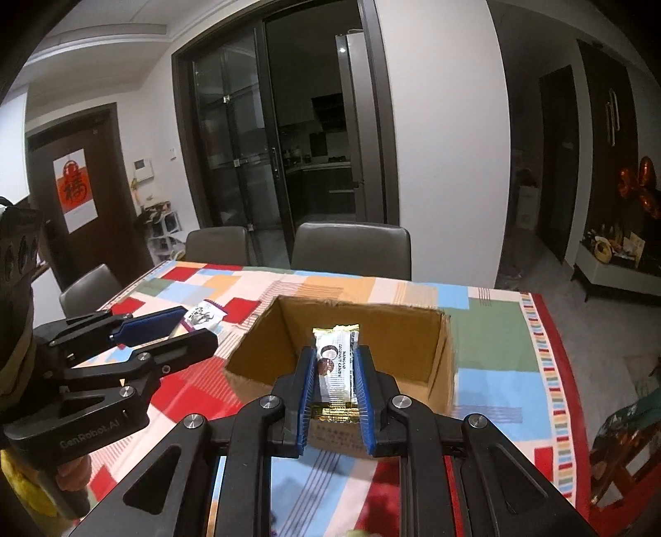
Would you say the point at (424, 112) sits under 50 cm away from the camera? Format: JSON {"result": false}
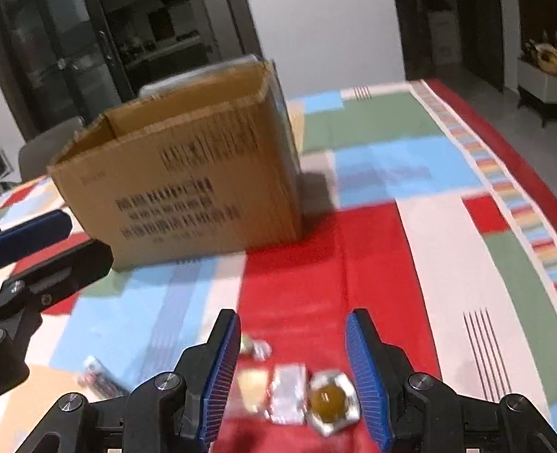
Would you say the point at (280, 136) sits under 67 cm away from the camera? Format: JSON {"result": true}
